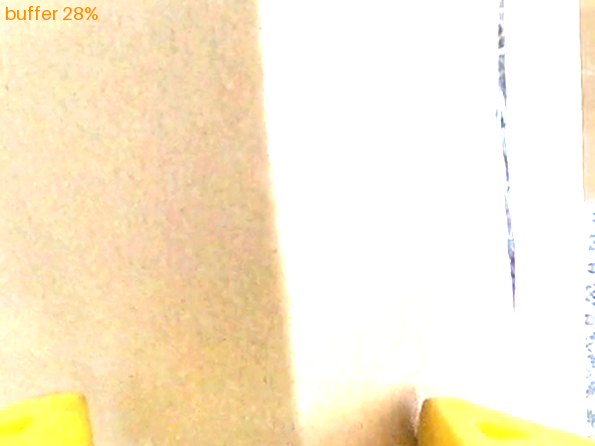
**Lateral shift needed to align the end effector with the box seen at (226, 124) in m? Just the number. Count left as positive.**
0.003

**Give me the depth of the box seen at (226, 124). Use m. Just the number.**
0.070

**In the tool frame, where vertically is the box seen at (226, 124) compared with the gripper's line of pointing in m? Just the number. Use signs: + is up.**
0.048

